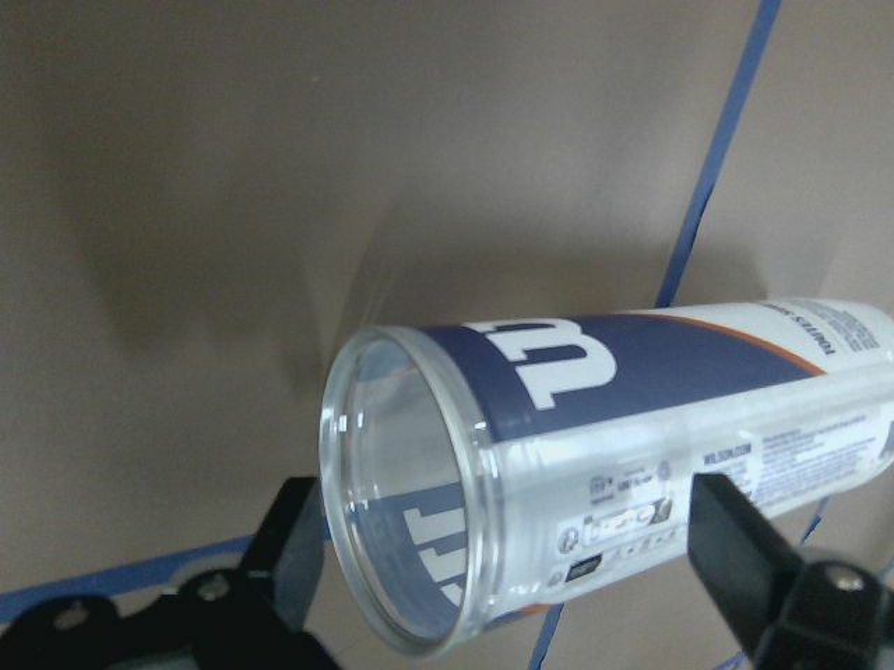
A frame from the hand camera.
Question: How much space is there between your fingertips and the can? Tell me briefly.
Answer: Measured from the fingertips, the can is 24mm away.

